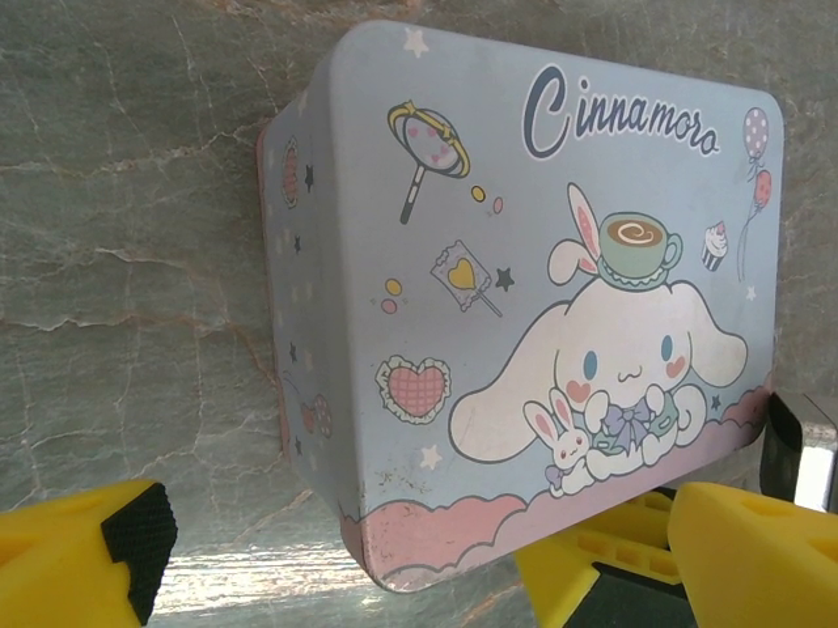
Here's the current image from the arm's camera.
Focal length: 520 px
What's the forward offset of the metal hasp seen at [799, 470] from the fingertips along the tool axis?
6.0 centimetres.
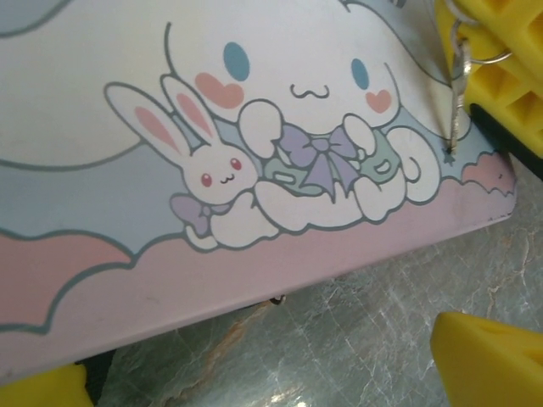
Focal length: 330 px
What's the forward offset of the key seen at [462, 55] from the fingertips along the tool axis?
2.7 centimetres.
